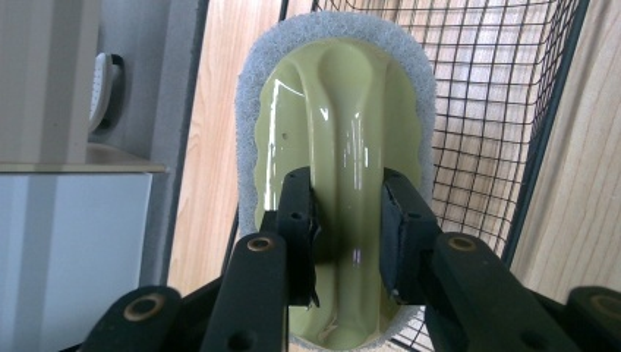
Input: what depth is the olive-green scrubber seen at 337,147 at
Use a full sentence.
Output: The olive-green scrubber seen at 337,147 has a depth from the camera of 3.5 inches.
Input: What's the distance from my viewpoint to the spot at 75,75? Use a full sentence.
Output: From the viewpoint of this photo, the spot at 75,75 is 42.9 inches away.
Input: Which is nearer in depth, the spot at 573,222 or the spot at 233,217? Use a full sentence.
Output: Between the spot at 233,217 and the spot at 573,222, the nearer to the camera turns out to be the spot at 573,222.
